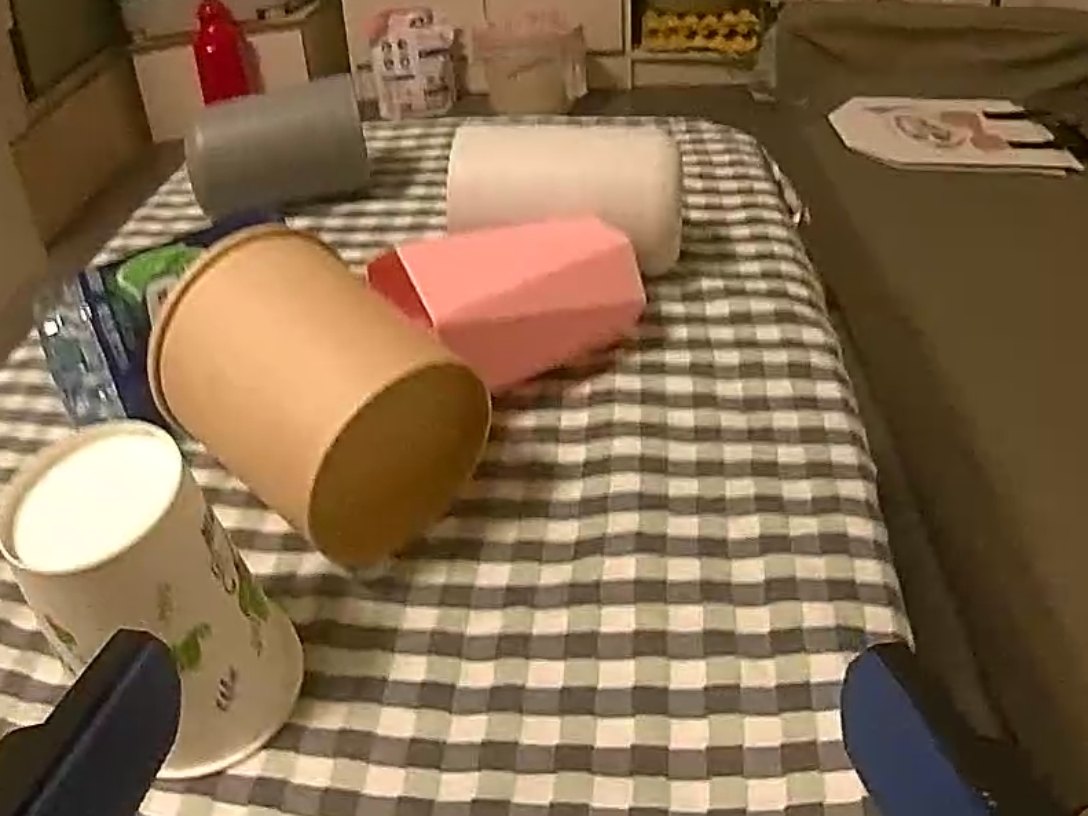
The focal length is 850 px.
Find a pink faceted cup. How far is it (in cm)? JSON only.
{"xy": [516, 299], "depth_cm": 30.2}
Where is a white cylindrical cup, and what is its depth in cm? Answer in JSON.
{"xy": [571, 182], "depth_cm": 35.7}
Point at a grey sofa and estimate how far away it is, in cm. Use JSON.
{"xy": [1065, 465], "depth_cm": 55.4}
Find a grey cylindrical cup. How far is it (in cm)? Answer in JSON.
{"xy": [275, 161], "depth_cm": 45.1}
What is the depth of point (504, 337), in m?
0.302
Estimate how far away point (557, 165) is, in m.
0.359
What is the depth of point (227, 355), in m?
0.249
